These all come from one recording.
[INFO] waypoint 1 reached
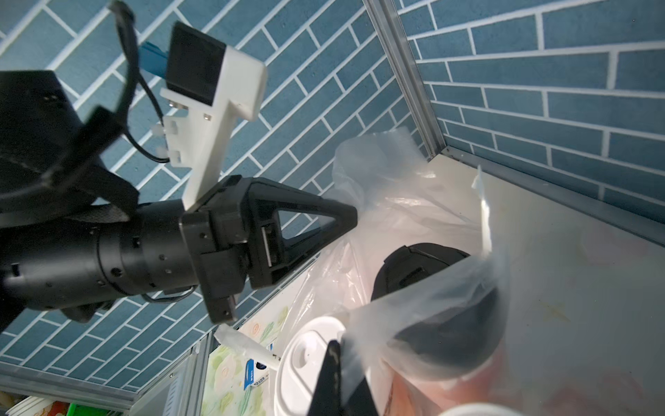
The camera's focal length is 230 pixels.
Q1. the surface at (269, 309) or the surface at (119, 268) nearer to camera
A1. The surface at (119, 268).

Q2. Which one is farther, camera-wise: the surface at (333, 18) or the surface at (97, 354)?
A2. The surface at (97, 354).

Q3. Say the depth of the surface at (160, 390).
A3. ~58.4 cm.

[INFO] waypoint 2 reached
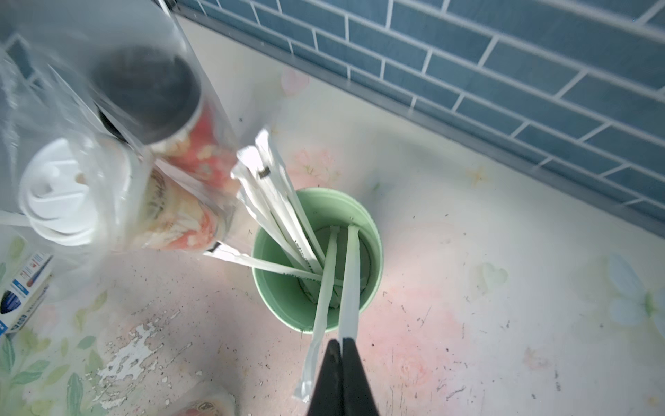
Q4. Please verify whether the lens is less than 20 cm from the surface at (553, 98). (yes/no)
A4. No.

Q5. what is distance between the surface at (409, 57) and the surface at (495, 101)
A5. ~13.2 cm.

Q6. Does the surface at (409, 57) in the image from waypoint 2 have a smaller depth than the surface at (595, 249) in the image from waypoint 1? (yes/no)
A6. No.

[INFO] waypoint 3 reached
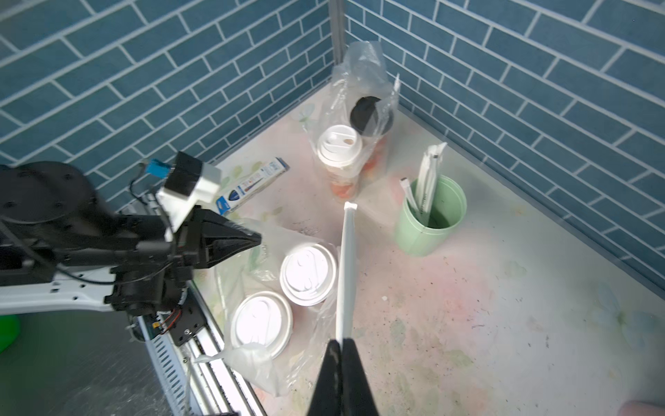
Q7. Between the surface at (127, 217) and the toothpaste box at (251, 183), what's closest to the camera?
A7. The surface at (127, 217).

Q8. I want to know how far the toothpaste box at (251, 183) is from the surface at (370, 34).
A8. ~52.0 cm.

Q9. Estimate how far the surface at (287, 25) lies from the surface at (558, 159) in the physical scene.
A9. ~72.3 cm.

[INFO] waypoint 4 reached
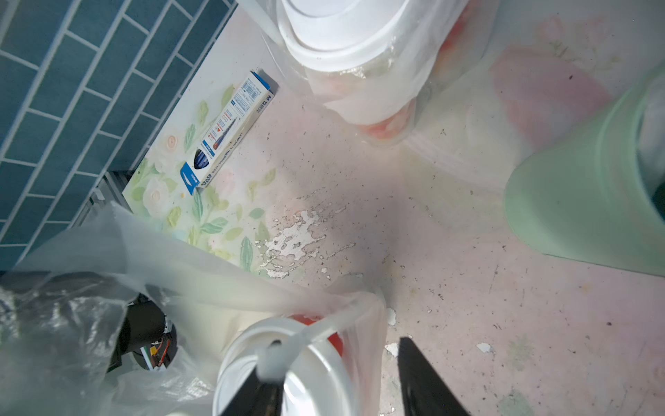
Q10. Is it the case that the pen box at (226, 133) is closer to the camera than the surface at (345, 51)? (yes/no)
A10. No.

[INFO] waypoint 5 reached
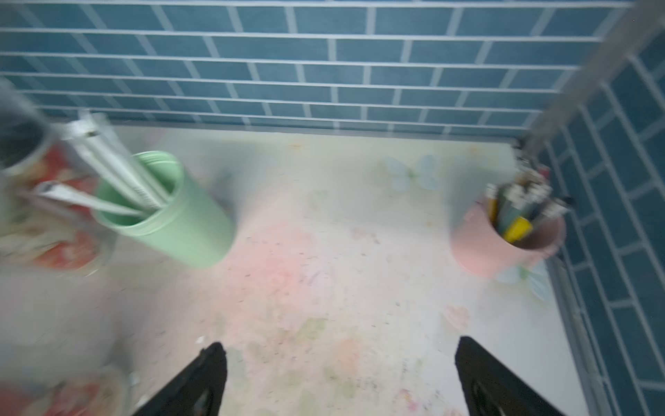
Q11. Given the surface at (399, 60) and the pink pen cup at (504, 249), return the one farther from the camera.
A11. The surface at (399, 60).

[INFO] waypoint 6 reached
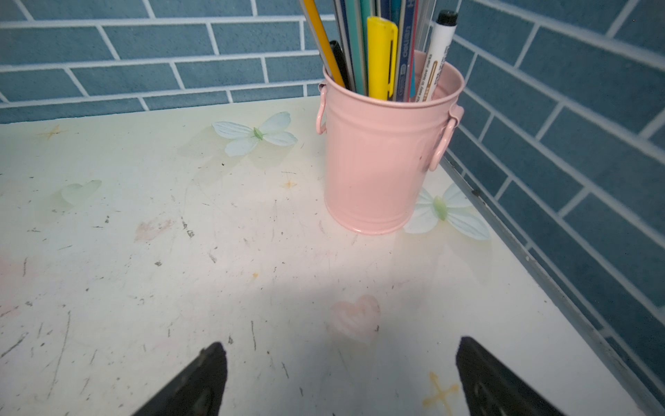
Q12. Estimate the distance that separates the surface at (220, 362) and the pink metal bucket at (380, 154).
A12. ~13.7 cm.

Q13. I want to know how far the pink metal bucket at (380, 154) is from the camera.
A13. ~15.8 cm.

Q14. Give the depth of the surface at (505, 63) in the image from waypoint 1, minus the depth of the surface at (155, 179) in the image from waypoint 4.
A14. -13.2 cm.

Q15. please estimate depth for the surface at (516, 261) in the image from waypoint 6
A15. ~21.5 cm.

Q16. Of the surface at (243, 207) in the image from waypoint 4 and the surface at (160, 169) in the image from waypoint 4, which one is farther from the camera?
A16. The surface at (160, 169) in the image from waypoint 4.

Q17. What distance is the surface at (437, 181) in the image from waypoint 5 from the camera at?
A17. ~47.8 cm.

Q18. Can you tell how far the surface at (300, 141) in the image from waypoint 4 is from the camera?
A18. ~33.3 cm.

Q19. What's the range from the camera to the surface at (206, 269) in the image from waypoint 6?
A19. ~19.4 cm.

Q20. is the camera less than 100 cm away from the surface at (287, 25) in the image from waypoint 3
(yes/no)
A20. Yes.

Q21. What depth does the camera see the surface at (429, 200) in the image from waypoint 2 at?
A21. ~35.4 cm.

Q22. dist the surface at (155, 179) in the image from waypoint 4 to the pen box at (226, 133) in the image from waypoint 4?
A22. ~18.8 cm.

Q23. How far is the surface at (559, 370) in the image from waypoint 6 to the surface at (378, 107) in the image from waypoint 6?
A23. ~20.7 cm.

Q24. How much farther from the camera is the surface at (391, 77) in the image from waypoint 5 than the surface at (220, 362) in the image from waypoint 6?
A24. 34.3 cm.

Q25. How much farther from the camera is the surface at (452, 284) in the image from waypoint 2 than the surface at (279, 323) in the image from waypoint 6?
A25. 15.5 cm.

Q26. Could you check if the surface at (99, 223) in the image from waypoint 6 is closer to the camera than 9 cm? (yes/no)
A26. No.

